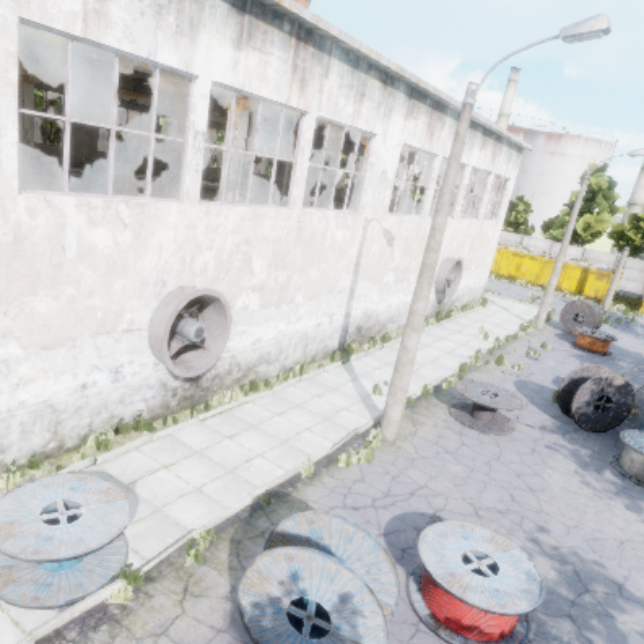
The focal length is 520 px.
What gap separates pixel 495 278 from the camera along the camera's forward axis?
46699 millimetres

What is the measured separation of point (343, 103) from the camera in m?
15.6

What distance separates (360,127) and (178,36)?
7594 millimetres

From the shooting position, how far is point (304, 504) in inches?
423

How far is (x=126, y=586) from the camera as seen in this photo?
7920 mm

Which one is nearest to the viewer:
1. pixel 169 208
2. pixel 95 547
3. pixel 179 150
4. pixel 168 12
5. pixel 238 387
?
pixel 95 547

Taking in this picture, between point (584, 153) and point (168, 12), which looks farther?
point (584, 153)

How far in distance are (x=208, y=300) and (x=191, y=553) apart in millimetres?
6357

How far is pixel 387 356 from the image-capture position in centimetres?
2094

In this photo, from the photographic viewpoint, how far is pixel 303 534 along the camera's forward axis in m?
7.49

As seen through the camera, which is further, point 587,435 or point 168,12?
point 587,435

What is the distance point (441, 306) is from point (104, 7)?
22.9 m

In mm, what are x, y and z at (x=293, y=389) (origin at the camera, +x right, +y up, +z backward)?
(-919, -2132, -16237)

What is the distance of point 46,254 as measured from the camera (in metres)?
9.29

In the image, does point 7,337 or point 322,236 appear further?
point 322,236

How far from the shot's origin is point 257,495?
35.1 feet

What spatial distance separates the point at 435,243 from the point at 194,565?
8793 millimetres

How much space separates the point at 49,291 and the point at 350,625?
7622 millimetres

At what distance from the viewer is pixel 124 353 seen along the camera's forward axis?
450 inches

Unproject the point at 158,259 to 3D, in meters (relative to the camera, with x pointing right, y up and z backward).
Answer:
(-3.64, 1.37, -11.47)

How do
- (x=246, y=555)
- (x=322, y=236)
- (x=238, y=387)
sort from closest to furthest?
1. (x=246, y=555)
2. (x=238, y=387)
3. (x=322, y=236)

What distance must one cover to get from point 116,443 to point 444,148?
59.2 feet

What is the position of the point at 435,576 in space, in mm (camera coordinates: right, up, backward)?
(1775, -4035, -8177)
